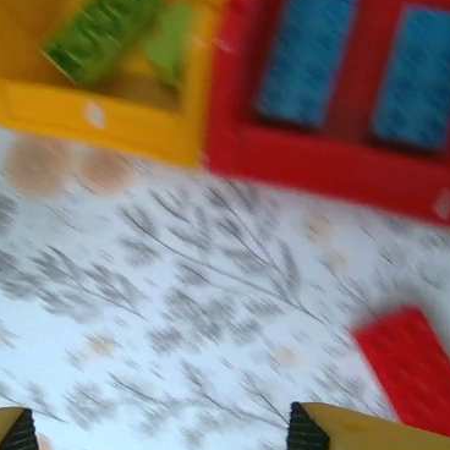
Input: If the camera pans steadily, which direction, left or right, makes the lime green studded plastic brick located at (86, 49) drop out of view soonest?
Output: right
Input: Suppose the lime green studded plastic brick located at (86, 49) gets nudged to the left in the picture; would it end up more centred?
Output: no
